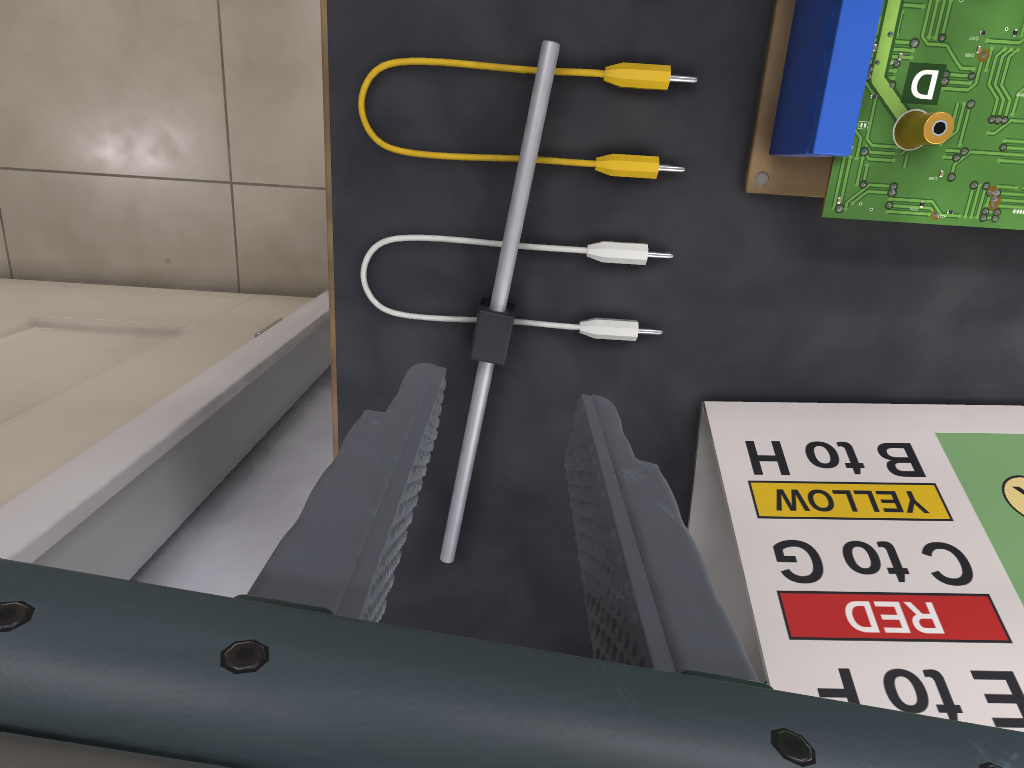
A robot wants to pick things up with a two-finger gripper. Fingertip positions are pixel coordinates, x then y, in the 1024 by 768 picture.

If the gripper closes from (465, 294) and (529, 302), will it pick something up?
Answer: Yes

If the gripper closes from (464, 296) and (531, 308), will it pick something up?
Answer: Yes

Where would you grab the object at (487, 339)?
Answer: [[455, 320], [531, 332]]

